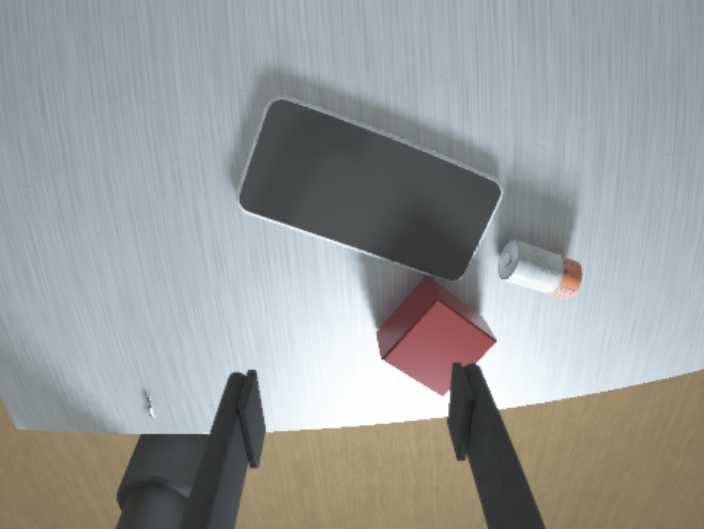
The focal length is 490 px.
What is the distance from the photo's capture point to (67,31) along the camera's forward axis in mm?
232

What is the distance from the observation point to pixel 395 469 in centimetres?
156.3

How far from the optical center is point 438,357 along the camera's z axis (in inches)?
11.38

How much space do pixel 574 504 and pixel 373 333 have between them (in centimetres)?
195.5

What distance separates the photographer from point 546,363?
1.112 feet

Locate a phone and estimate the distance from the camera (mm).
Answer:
[367,189], 274 mm

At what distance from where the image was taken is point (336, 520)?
1657mm

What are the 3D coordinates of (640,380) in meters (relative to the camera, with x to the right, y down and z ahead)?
(0.245, 0.098, 0.355)

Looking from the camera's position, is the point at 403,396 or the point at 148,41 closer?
the point at 148,41

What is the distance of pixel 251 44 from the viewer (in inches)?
9.71

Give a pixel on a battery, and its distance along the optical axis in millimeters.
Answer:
[539, 269], 280 millimeters

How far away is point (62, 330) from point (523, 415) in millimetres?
1506

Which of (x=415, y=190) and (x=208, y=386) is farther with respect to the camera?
(x=208, y=386)

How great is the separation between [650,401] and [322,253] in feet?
5.804

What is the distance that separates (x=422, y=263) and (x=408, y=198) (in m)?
0.042

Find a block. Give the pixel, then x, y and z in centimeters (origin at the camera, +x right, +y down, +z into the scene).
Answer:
(433, 336), at (4.8, 4.3, 28.3)

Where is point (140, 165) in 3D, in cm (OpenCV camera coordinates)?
(-12.6, -5.9, 26.8)

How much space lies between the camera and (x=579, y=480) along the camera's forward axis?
1.675 metres

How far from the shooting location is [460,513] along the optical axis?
1.687 m
